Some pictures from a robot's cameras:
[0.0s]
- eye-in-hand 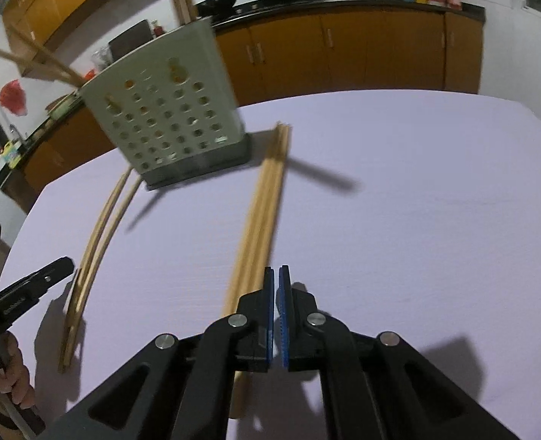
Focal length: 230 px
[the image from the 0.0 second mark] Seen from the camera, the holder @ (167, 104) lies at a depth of 17cm.
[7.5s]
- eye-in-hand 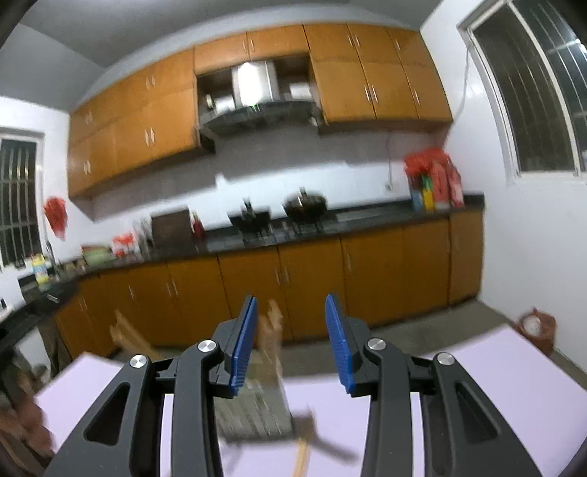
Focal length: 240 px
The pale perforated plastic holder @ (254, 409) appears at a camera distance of 26cm.
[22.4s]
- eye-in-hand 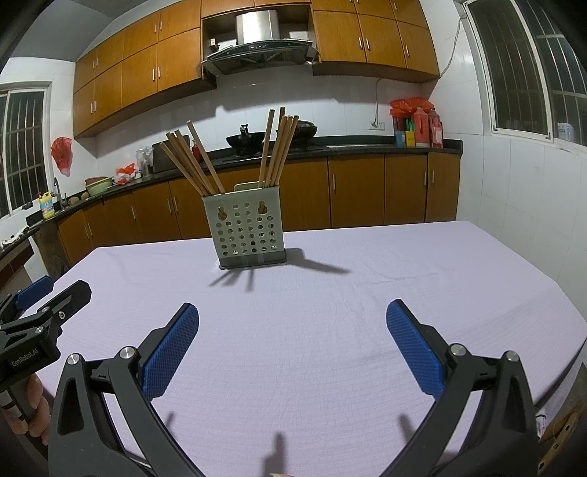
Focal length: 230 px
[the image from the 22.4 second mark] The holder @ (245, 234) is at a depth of 40cm.
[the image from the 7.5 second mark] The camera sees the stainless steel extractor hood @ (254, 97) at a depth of 152cm.
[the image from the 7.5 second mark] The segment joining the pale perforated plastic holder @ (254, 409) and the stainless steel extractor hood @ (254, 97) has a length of 182cm.
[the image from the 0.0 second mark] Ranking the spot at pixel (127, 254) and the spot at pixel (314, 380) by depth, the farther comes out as the spot at pixel (127, 254).
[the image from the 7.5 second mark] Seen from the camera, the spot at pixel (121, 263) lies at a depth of 150cm.
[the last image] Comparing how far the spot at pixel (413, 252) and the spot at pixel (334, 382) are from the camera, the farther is the spot at pixel (413, 252).
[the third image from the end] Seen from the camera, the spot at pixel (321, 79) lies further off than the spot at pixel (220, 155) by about 93cm.
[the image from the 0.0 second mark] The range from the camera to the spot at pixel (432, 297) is 11cm.
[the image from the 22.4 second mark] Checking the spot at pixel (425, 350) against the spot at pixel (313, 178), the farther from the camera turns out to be the spot at pixel (313, 178).
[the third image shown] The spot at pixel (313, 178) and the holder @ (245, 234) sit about 120cm from each other.
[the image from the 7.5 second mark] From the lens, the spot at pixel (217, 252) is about 141cm away.
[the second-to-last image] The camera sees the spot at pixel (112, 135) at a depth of 147cm.
